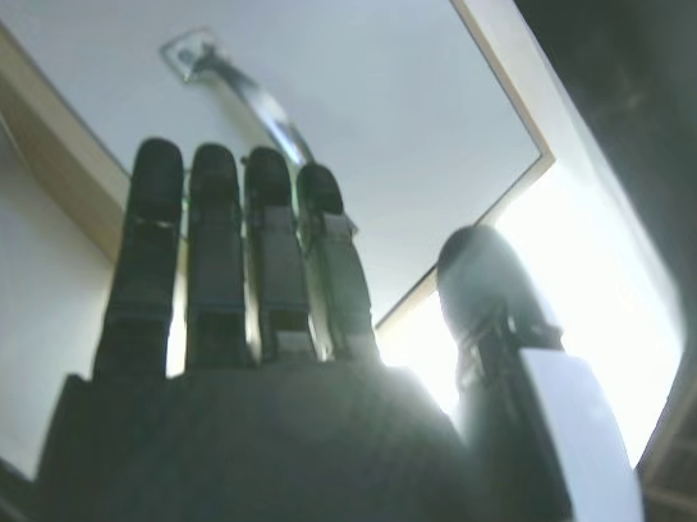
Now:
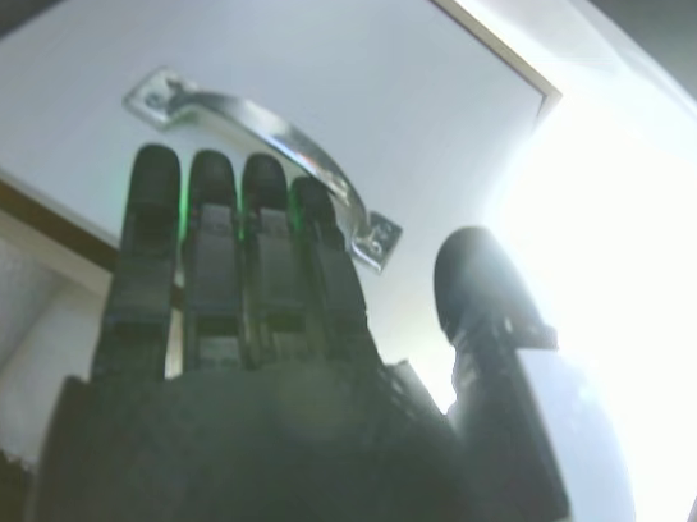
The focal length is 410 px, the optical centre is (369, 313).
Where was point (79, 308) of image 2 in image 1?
[16, 200]
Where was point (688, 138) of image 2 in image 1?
[632, 257]
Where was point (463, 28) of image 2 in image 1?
[495, 73]
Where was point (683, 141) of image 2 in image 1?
[628, 257]
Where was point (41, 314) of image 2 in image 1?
out of view
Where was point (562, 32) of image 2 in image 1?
[557, 130]
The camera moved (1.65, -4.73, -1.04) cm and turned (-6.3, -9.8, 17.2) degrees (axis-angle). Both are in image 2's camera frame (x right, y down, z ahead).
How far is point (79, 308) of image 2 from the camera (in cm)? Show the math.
In image 1: (16, 200)
Lens distortion: too large to triangulate
Depth by eye ~ 39.7 cm
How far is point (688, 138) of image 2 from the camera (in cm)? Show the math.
In image 1: (632, 257)
Lens distortion: too large to triangulate
Depth by eye ~ 60.4 cm
